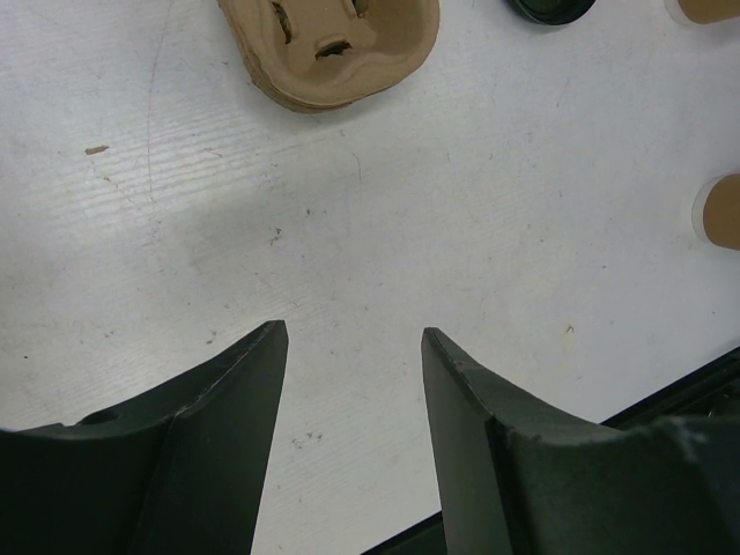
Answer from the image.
What distance is the point at x=288, y=497 from the camera at? Round it. -> ~34 centimetres.
distance camera the point at x=475, y=58
Round it. -> ~32 centimetres.
Quick one: depth of the point at x=483, y=102? Round it. -> ~33 centimetres.
Report the depth value at the point at x=597, y=346. Round it. -> ~41 centimetres.
Tell me how far into the scene the point at x=325, y=165 sits, measured from the camera. Round it. -> ~30 centimetres.
The point at x=288, y=497 is how far from the point at x=483, y=102? Round it. -> ~33 centimetres.
Give the depth of the point at x=397, y=531 relative to the camera. Round it. -> ~37 centimetres.
Determine the distance from the point at x=475, y=58 to the point at x=380, y=332. Round it. -> ~21 centimetres.
